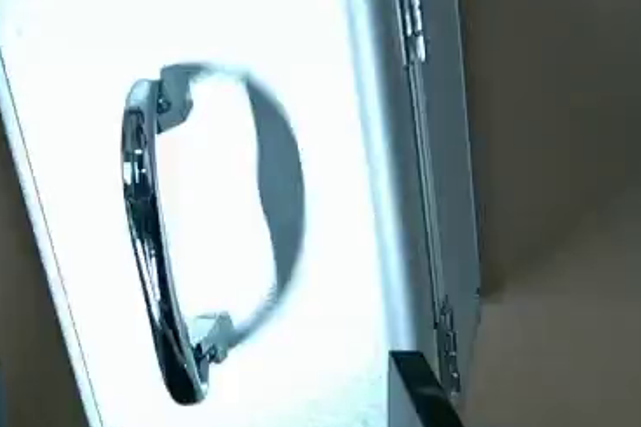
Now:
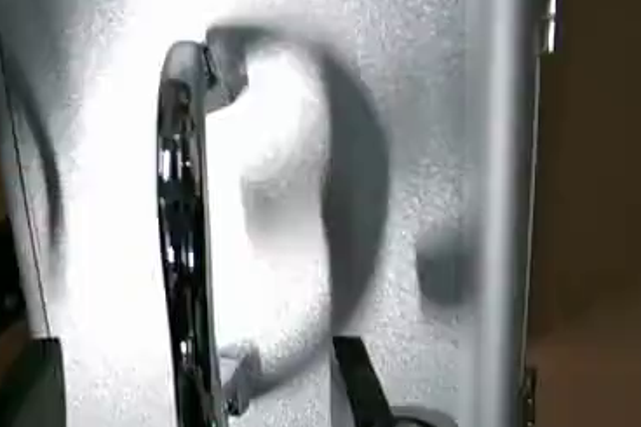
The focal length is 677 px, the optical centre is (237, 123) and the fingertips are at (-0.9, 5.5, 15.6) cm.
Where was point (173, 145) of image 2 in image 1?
[133, 158]
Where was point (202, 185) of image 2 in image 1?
[155, 186]
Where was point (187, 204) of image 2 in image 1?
[144, 201]
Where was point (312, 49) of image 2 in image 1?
[237, 77]
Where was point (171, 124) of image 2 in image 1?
[131, 142]
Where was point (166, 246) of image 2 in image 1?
[134, 236]
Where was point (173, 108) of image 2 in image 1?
[133, 130]
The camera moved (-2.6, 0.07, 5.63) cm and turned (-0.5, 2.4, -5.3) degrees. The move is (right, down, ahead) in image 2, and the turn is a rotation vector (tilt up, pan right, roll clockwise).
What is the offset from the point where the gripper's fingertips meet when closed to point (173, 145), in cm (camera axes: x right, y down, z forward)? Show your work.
Match in image 1: (133, 158)
Lens distortion: small
With the camera's turn undone = (133, 158) rotated by (0.5, -2.4, 5.3) degrees = (101, 141)
Shift in x = 101 − 173 = -72 px
Pixels from centre = 101 − 237 = -136 px
Depth = (focal length × move right − pixels from centre × move ahead) / shift = (677 × (-2.6) − (-136) × 5.63) / (-72) = (-1760.2 − (-765.68)) / (-72) = -994.52 / (-72) = 13.8 cm
Right of the camera = (x − centre x) × depth / focal length = (173 − 237) × 13.8 / 677 = -1.3 cm
Down from the camera = (y − centre y) × depth / focal length = (145 − 123) × 13.8 / 677 = 0.4 cm
From the fingertips = (right, down, depth) − fingertips = (-1.3, 0.4, 13.8) − (-0.9, 5.5, 15.6) = (-0.4, -5.1, -1.8) cm
Would closing now pinch that exact spot? no
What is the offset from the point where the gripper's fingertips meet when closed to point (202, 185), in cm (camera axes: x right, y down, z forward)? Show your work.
Match in image 1: (155, 186)
Lens distortion: small
With the camera's turn undone = (155, 186) rotated by (0.5, -2.4, 5.3) degrees = (121, 171)
Shift in x = 121 − 202 = -81 px
Pixels from centre = 121 − 237 = -116 px
Depth = (focal length × move right − pixels from centre × move ahead) / shift = (677 × (-2.6) − (-116) × 5.63) / (-81) = (-1760.2 − (-653.08)) / (-81) = -1107.12 / (-81) = 13.7 cm
Right of the camera = (x − centre x) × depth / focal length = (202 − 237) × 13.7 / 677 = -0.7 cm
Down from the camera = (y − centre y) × depth / focal length = (185 − 123) × 13.7 / 677 = 1.3 cm
From the fingertips = (right, down, depth) − fingertips = (-0.7, 1.3, 13.7) − (-0.9, 5.5, 15.6) = (0.2, -4.2, -1.9) cm
Would closing now pinch that exact spot? no
